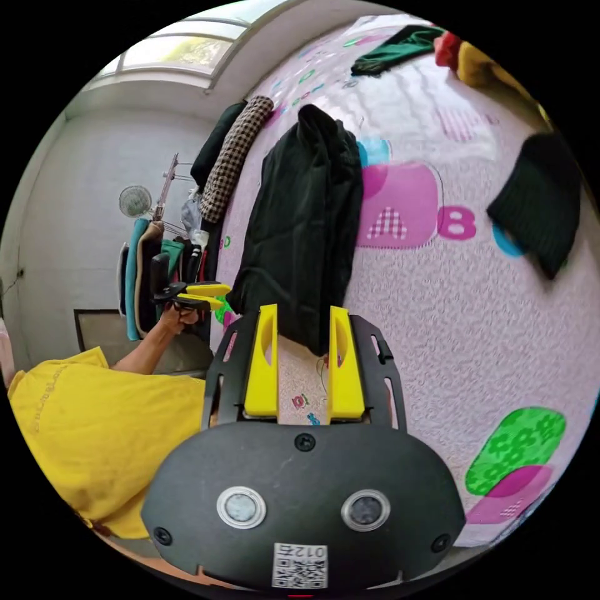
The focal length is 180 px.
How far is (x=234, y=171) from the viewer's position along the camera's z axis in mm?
532

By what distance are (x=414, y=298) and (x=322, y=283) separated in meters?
0.112

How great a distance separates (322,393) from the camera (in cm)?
24.2

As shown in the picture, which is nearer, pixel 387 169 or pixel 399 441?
pixel 399 441

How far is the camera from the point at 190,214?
1.002 metres

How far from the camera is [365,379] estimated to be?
2.76 inches

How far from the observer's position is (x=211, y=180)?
0.571m

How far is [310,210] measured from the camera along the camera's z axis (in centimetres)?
21.2

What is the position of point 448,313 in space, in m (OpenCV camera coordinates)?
(0.142, 0.008, 0.135)

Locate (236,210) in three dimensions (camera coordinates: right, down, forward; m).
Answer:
(-0.219, -0.314, 0.515)

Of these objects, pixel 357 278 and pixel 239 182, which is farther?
pixel 239 182

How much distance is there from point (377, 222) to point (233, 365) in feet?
0.705

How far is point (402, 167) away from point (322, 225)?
0.441 feet

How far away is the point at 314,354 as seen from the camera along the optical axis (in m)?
0.262

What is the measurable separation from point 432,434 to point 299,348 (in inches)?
8.94

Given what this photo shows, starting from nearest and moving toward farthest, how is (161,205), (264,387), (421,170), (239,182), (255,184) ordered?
(264,387) → (421,170) → (255,184) → (239,182) → (161,205)

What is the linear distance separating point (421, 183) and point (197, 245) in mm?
770

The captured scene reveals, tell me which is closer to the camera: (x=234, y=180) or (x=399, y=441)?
(x=399, y=441)

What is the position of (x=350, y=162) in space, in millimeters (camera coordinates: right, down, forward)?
(70, -205, 197)

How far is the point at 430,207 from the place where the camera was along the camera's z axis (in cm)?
14.3

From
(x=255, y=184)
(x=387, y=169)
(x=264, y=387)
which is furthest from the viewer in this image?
(x=255, y=184)

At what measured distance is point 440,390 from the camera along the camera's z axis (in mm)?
133

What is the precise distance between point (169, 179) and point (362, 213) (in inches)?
65.29
